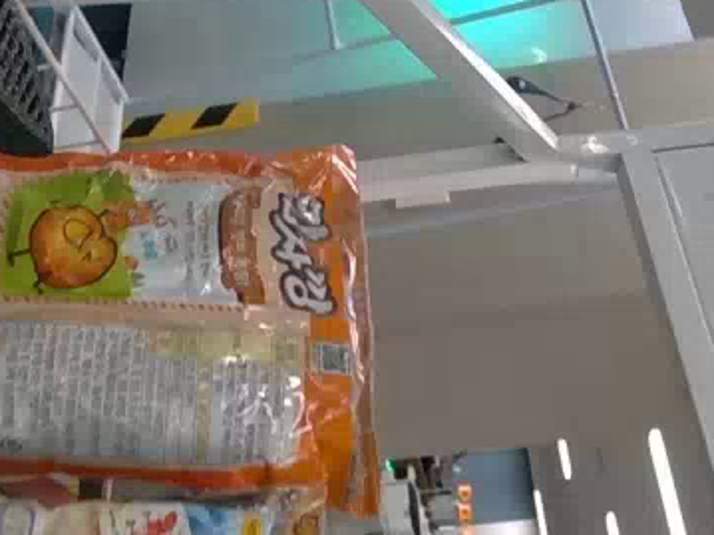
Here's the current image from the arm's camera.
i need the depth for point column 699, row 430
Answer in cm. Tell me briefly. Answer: From the lens, point column 699, row 430 is about 30.3 cm away.
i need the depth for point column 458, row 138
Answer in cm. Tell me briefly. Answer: From the lens, point column 458, row 138 is about 183.4 cm away.
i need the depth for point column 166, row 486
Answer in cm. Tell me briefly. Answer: From the lens, point column 166, row 486 is about 29.7 cm away.
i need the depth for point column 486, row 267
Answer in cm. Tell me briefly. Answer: From the lens, point column 486, row 267 is about 161.0 cm away.
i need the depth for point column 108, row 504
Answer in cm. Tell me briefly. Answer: From the lens, point column 108, row 504 is about 26.5 cm away.
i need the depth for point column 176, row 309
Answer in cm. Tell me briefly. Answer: From the lens, point column 176, row 309 is about 30.3 cm away.
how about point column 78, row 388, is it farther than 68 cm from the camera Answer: no
